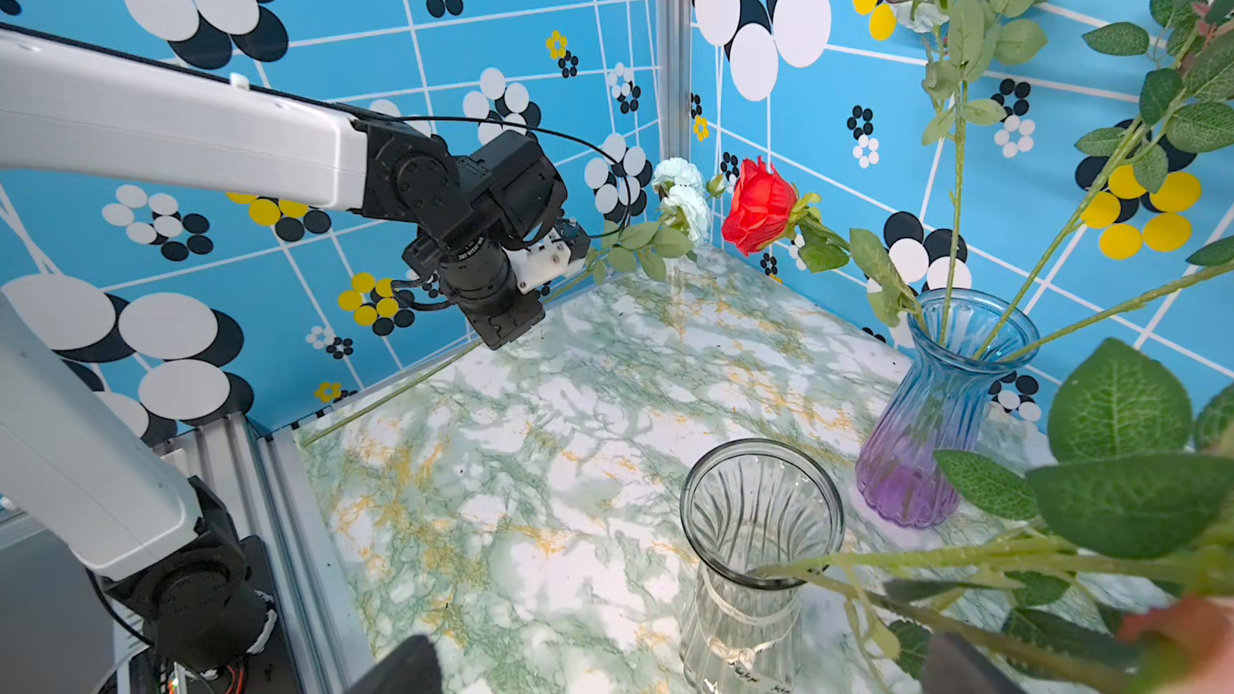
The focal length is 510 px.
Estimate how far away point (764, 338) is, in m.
0.779
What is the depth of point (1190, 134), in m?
0.353
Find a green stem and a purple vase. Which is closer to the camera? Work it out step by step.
Green stem: at (1210, 272), depth ≈ 29.0 cm
Purple vase: at (941, 399), depth ≈ 43.9 cm
Comparison: 29.0 < 43.9
Closer to the camera: green stem
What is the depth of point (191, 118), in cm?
28.8
